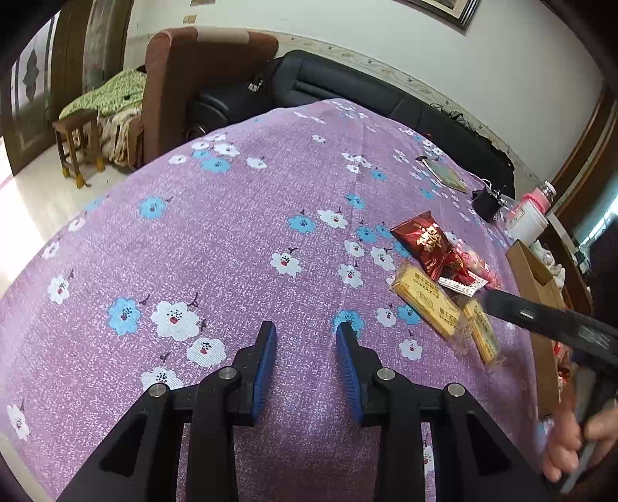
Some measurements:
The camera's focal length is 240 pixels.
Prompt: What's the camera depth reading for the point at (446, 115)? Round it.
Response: 112 cm

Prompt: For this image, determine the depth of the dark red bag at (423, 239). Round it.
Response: 21 cm

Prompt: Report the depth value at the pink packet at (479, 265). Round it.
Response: 23 cm

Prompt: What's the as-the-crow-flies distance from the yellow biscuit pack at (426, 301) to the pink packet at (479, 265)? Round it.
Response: 13 cm

